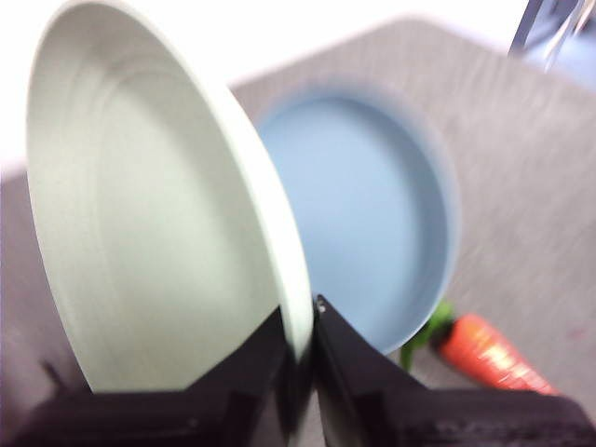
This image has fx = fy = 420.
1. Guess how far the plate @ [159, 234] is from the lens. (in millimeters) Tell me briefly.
Along the camera's viewing axis, the plate @ [159, 234] is 179 millimeters out.
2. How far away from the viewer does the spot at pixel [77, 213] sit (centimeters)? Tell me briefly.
From the lens, the spot at pixel [77, 213] is about 20.7 centimeters away.
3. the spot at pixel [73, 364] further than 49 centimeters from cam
No.
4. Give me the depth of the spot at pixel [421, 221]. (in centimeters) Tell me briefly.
Looking through the camera, the spot at pixel [421, 221] is about 28.9 centimeters away.
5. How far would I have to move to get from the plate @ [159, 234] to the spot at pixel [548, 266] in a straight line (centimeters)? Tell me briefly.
distance from the plate @ [159, 234] to the spot at pixel [548, 266] is roughly 41.7 centimeters
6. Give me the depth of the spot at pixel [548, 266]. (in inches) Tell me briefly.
Seen from the camera, the spot at pixel [548, 266] lies at a depth of 17.6 inches.
